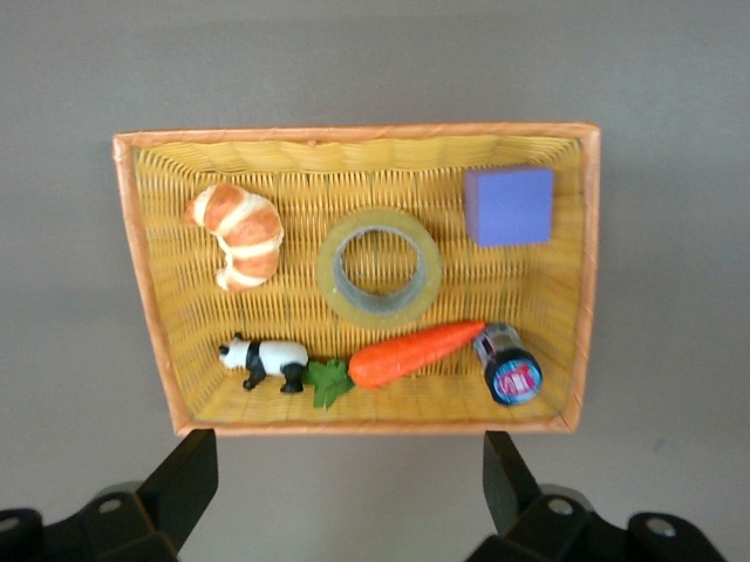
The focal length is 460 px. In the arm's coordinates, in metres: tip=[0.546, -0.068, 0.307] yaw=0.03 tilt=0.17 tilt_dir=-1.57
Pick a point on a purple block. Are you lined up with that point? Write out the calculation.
Purple block: pixel (509, 199)
Spot straight below the gripper: (369, 271)
Offset right in the picture ≈ 0.118 m
Offset up in the picture ≈ 0.074 m
Picture right, in the arm's axes = (cos(yaw), sin(yaw)) = (cos(0.03), sin(0.03)) = (1.000, 0.030)
Picture up, in the arm's axes = (-sin(yaw), cos(yaw)) = (-0.030, 1.000)
Move = offset right * picture right + offset up * picture up = 0.118 * (1.000, 0.030) + 0.074 * (-0.030, 1.000) = (0.116, 0.078) m
Target = tip + move = (0.546, -0.068) + (0.116, 0.078) = (0.662, 0.010) m
Distance to move = sqrt(0.116^2 + 0.078^2) = 0.140 m
Lined up (within 0.02 m)? 0.140 >= 0.02, so no
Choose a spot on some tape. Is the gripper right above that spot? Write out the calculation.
Tape: pixel (366, 309)
Spot straight below the gripper: (369, 271)
Offset right in the picture ≈ -0.003 m
Offset up in the picture ≈ -0.026 m
Picture right, in the arm's axes = (cos(yaw), sin(yaw)) = (cos(0.03), sin(0.03)) = (1.000, 0.030)
Picture up, in the arm's axes = (-sin(yaw), cos(yaw)) = (-0.030, 1.000)
Move = offset right * picture right + offset up * picture up = -0.003 * (1.000, 0.030) + (-0.026) * (-0.030, 1.000) = (-0.002, -0.026) m
Target = tip + move = (0.546, -0.068) + (-0.002, -0.026) = (0.544, -0.094) m
Distance to move = sqrt((-0.002)^2 + (-0.026)^2) = 0.026 m
Lined up (within 0.02 m)? 0.026 >= 0.02, so no
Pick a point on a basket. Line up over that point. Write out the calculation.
Basket: pixel (321, 175)
Spot straight below the gripper: (369, 271)
Offset right in the picture ≈ -0.043 m
Offset up in the picture ≈ 0.095 m
Picture right, in the arm's axes = (cos(yaw), sin(yaw)) = (cos(0.03), sin(0.03)) = (1.000, 0.030)
Picture up, in the arm's axes = (-sin(yaw), cos(yaw)) = (-0.030, 1.000)
Move = offset right * picture right + offset up * picture up = -0.043 * (1.000, 0.030) + 0.095 * (-0.030, 1.000) = (-0.046, 0.094) m
Target = tip + move = (0.546, -0.068) + (-0.046, 0.094) = (0.500, 0.026) m
Distance to move = sqrt((-0.046)^2 + 0.094^2) = 0.105 m
Lined up before the move (within 0.02 m)? 0.105 >= 0.02, so no
